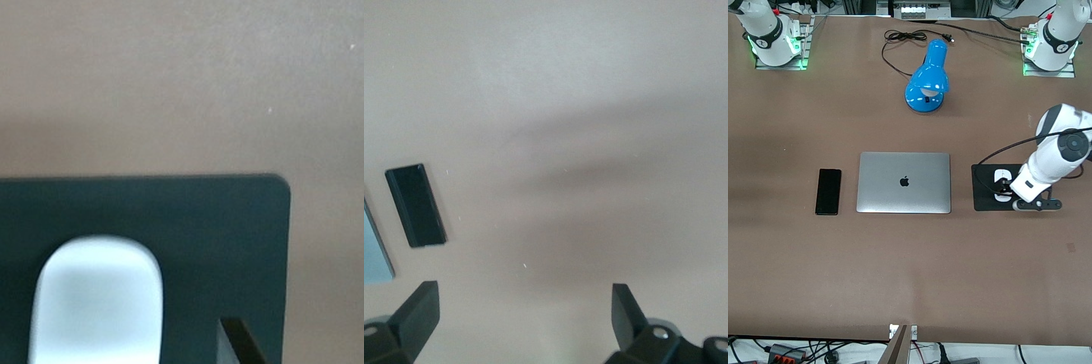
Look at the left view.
how far between the mouse located at (93,335) and point (182,24)
(in centimetres)
=> A straight line from the mouse located at (93,335) to point (182,24) would be 15.4 centimeters long.
Please estimate how far point (55,13) lies from point (136,42). (in centimetres)
=> The Euclidean distance from point (55,13) to point (136,42) measures 3.9 centimeters.
Is the mouse located at (93,335) less than 14 centimeters away from where the picture was taken? True or false?
=> false
Which has the larger depth value, point (55,13) or point (196,195)?
=> Between point (196,195) and point (55,13), the one that lies farther from the camera is point (196,195).
